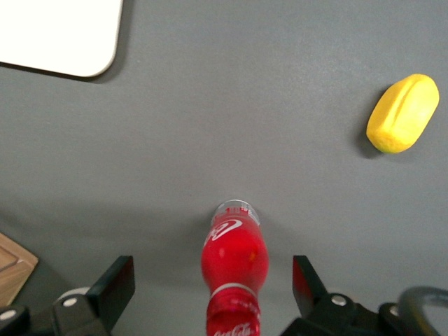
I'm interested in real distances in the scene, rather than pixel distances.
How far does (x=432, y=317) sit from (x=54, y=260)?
45.0 cm

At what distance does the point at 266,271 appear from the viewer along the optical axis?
0.19 meters

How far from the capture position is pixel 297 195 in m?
0.30

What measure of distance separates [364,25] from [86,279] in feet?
1.40

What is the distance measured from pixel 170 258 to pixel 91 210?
0.353ft

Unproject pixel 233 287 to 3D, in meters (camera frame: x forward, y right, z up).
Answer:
(0.146, 0.004, -0.065)

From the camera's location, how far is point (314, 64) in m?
0.29

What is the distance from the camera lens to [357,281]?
12.29 inches

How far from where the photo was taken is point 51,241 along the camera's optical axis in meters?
0.32

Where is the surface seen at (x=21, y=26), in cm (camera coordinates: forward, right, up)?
(29.0, -22.3, 15.4)

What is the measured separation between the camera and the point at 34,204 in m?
0.31

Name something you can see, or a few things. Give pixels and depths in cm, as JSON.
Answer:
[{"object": "coke bottle", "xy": [233, 260], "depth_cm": 17.4}]

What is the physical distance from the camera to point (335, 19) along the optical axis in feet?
0.94

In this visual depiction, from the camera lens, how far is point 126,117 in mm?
300

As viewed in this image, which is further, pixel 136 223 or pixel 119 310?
pixel 136 223

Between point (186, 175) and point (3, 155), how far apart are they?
0.701ft

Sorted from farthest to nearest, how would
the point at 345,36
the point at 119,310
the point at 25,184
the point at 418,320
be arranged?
the point at 25,184 → the point at 345,36 → the point at 119,310 → the point at 418,320
